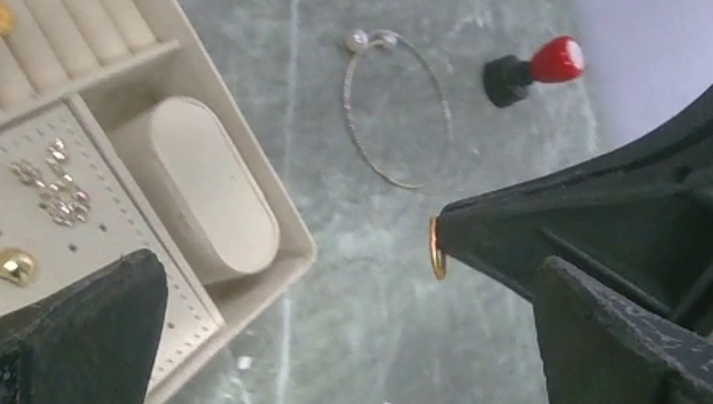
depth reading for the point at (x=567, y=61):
52.1 centimeters
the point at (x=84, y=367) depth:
10.9 centimeters
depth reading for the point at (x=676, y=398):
7.8 centimeters
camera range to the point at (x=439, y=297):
47.0 centimeters
